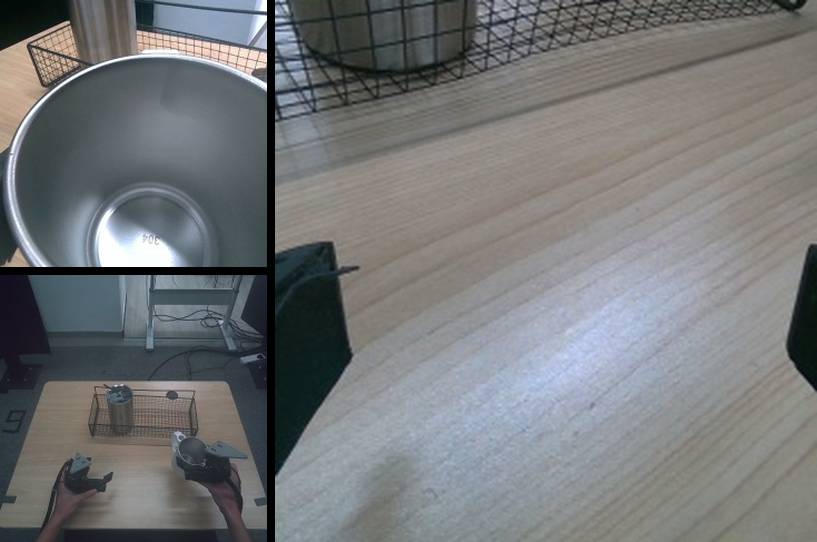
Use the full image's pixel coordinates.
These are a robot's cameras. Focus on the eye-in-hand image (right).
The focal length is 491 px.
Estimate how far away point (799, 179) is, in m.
0.216
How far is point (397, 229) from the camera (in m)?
0.172
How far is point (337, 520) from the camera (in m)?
0.116
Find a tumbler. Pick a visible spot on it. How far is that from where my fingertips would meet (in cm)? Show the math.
Where the fingertips would meet: at (581, 299), depth ≈ 11.2 cm
Tumbler: at (386, 28), depth ≈ 20.6 cm
Forward = object depth - fingertip depth = 20.6 - 11.2 = 9.4 cm
Right of the fingertips ≈ -7.3 cm
Down from the fingertips ≈ -10.9 cm
Distance = sqrt(forward^2 + right^2 + down^2) = sqrt(9.4^2 + (-7.3)^2 + (-10.9)^2) = 16.1 cm
